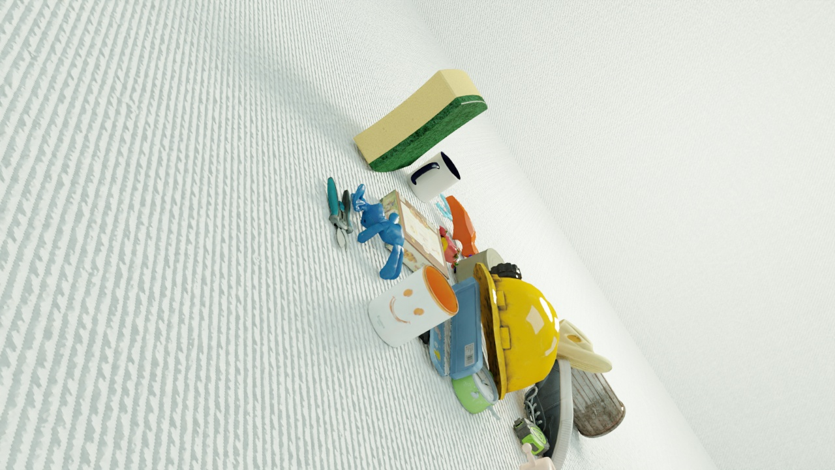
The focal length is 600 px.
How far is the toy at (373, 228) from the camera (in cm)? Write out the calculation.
Endpoints: (363, 183), (385, 279)
Actual size: about 16.1 cm
Size in pixels = sqrt((385 - 363)^2 + (279 - 183)^2) = 98 px
Distance = focal length * actual size / size in pixels = 600 * 16.1 / 98 = 98.6 cm
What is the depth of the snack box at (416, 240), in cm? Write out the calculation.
Endpoints: (383, 196), (448, 279)
Actual size: about 19.6 cm
Size in pixels = sqrt((448 - 383)^2 + (279 - 196)^2) = 105 px
Distance = focal length * actual size / size in pixels = 600 * 19.6 / 105 = 112.0 cm
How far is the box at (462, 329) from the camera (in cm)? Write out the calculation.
Endpoints: (454, 284), (460, 378)
Actual size: about 15.8 cm
Size in pixels = sqrt((460 - 454)^2 + (378 - 284)^2) = 94 px
Distance = focal length * actual size / size in pixels = 600 * 15.8 / 94 = 100.9 cm
